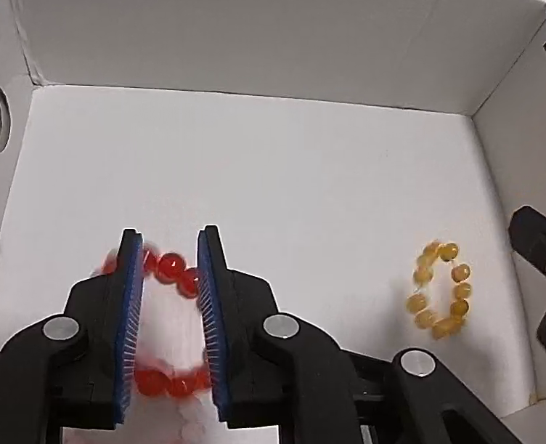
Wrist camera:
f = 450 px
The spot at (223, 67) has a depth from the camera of 254 mm.
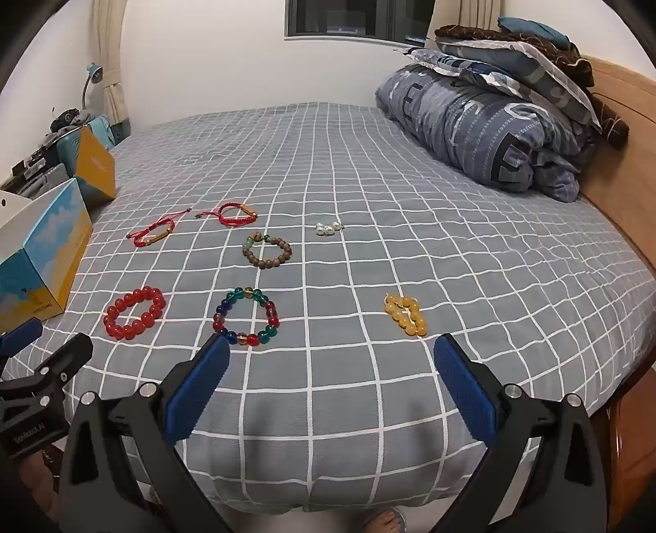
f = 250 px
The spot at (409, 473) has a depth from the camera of 122 mm.
